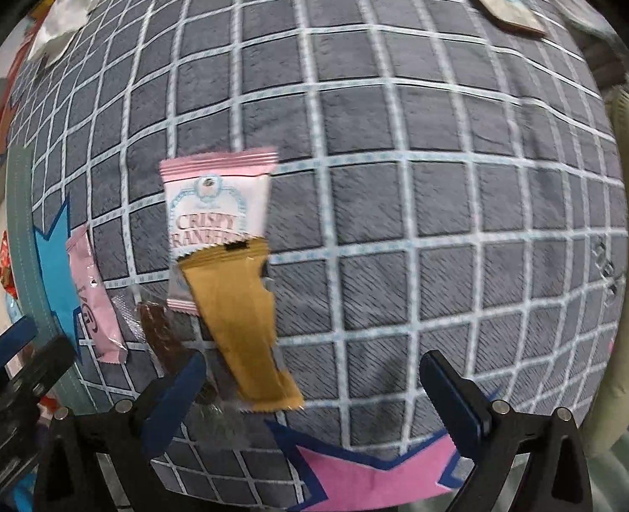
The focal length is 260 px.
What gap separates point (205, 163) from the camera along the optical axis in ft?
0.322

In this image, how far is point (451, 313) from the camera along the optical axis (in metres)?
0.101

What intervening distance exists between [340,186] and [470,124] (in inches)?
2.64

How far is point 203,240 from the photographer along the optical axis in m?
0.102

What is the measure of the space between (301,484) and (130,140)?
8.78 inches

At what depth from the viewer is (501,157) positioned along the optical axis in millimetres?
90

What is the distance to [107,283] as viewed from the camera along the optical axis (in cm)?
10.9

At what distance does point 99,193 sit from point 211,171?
0.239ft

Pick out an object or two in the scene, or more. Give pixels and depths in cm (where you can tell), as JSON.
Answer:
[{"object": "dark brown clear-wrapped snack", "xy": [167, 338]}, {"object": "gold packet", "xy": [242, 325], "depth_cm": 10.4}, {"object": "pink packet", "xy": [93, 300], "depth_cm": 10.7}, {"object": "pink-and-white cranberry packet", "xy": [217, 216], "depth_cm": 10.1}]

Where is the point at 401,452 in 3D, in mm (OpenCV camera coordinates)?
(51, 112, 112)

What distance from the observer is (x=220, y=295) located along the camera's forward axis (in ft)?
0.334

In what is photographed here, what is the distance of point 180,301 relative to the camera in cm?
10.6

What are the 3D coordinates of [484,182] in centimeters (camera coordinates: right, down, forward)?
(7.3, -3.3, 9.2)

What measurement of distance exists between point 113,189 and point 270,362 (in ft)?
0.387

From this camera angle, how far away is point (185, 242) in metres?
0.103
